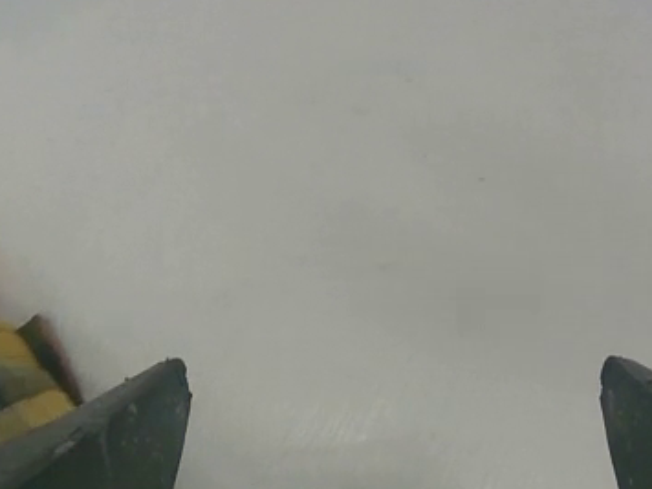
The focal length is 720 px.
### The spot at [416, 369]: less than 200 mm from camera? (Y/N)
N

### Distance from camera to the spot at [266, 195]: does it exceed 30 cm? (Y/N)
Y

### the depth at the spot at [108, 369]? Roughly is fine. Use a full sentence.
The estimated depth of the spot at [108, 369] from the camera is 40 cm.

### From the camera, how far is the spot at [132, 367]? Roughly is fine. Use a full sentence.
From the lens, the spot at [132, 367] is about 40 cm away.

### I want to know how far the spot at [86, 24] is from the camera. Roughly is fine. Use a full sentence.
The estimated depth of the spot at [86, 24] from the camera is 47 cm.

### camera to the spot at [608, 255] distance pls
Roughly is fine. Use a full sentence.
Seen from the camera, the spot at [608, 255] lies at a depth of 39 cm.

